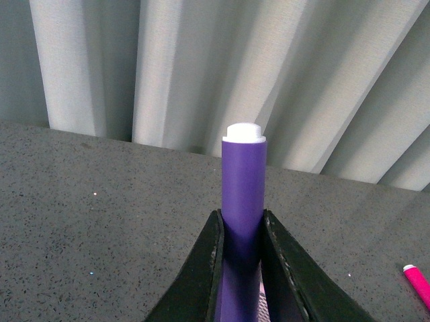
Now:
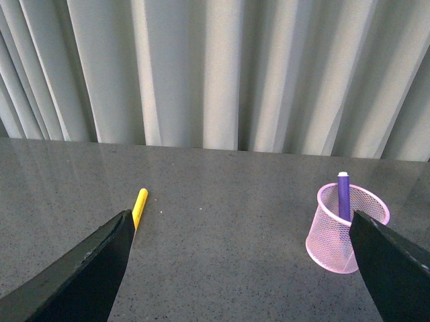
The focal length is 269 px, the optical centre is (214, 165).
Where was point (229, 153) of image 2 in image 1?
[84, 141]
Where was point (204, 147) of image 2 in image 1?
[50, 126]
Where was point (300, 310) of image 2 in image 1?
out of view
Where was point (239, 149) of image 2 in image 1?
[110, 135]
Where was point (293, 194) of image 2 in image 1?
[160, 238]
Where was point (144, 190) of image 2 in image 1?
out of view
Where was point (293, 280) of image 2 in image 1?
out of view
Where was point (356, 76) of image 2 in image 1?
[303, 42]
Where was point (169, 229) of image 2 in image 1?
out of view
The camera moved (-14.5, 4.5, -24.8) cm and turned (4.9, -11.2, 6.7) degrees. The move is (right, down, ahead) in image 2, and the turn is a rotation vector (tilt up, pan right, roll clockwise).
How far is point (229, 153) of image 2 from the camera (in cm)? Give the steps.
Same point in image 1: (84, 141)
Lens distortion: small
Corrected for the turn = (84, 141) rotated by (-4.9, 11.2, -6.7) degrees = (144, 176)
Shift in x = 144 - 229 = -85 px
Pixels from centre = 144 - 214 = -70 px
Depth = (focal length * move right - pixels from centre * move ahead) / shift = (269 * (-14.5) - (-70) * (-24.8)) / (-85) = (-3900.5 - 1736) / (-85) = -5636.5 / (-85) = 66.3 cm
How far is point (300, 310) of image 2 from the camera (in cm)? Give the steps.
Same point in image 1: out of view, so can't triangulate
Depth: about 32.5 cm
